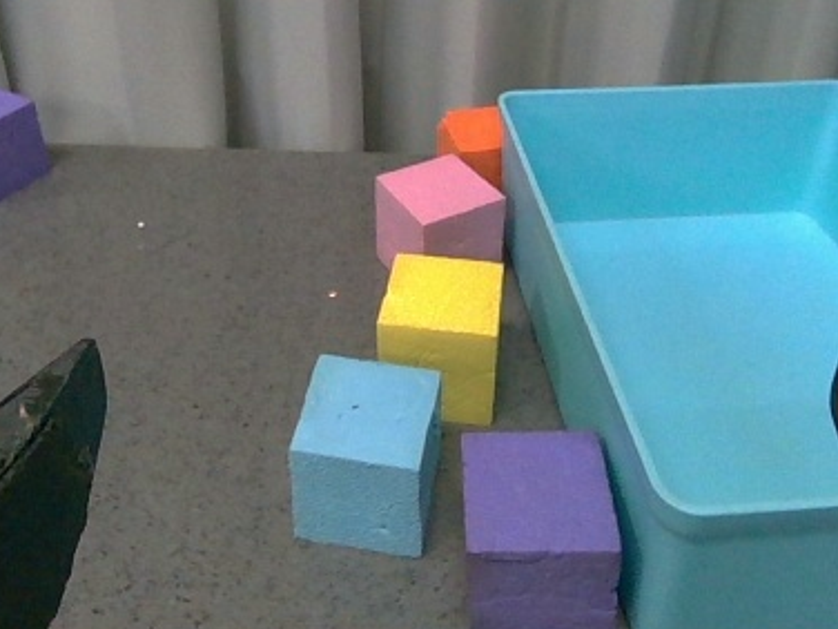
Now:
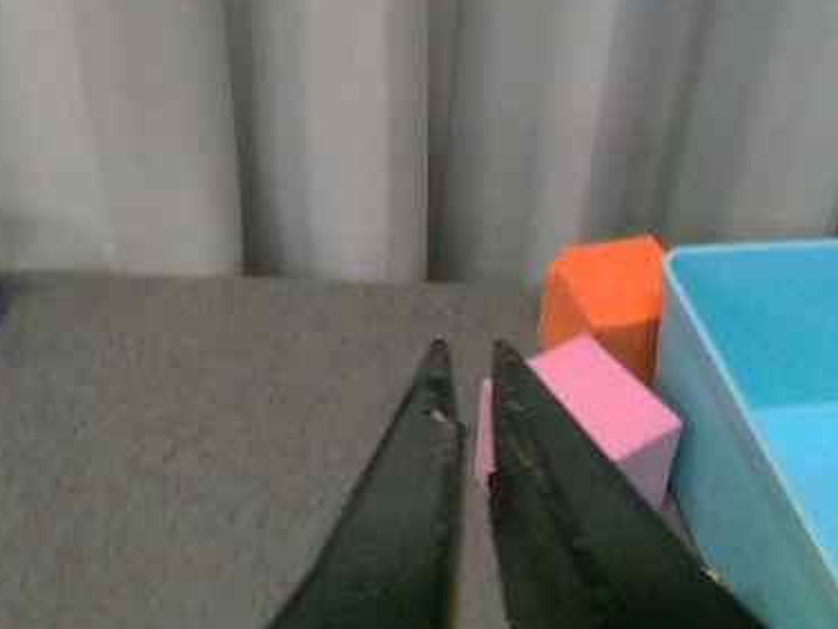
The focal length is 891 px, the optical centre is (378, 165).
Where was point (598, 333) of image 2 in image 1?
[462, 154]
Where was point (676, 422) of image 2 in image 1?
[498, 195]
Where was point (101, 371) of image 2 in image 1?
[121, 199]
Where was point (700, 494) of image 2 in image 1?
[516, 245]
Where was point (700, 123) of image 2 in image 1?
[570, 36]
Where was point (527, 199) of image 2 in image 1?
[438, 92]
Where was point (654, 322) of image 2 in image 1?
[500, 145]
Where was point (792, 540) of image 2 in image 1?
[538, 229]
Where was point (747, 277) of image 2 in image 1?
[562, 114]
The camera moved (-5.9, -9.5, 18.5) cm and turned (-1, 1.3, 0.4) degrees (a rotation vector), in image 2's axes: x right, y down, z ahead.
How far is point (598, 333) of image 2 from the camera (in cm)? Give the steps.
Match in image 1: (462, 154)
Lens distortion: small
Without the rotation = (462, 154) rotated by (1, -1.3, -0.4) degrees = (442, 138)
Disparity in y = 138 - 333 = -195 px
Pixels from centre = 138 - 165 = -27 px
Depth = (focal length * move down - pixels from centre * move ahead) / disparity = (891 * (-9.5) - (-27) * 18.5) / (-195) = (-8464.5 - (-499.5)) / (-195) = -7965 / (-195) = 40.8 cm
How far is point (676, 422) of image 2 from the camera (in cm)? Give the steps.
Match in image 1: (498, 195)
Lens distortion: small
Without the rotation = (498, 195) rotated by (1, -1.3, -0.4) degrees = (478, 179)
Disparity in y = 179 - 422 = -243 px
Pixels from centre = 179 - 165 = 14 px
Depth = (focal length * move down - pixels from centre * move ahead) / disparity = (891 * (-9.5) - 14 * 18.5) / (-243) = (-8464.5 - 259) / (-243) = -8723.5 / (-243) = 35.9 cm
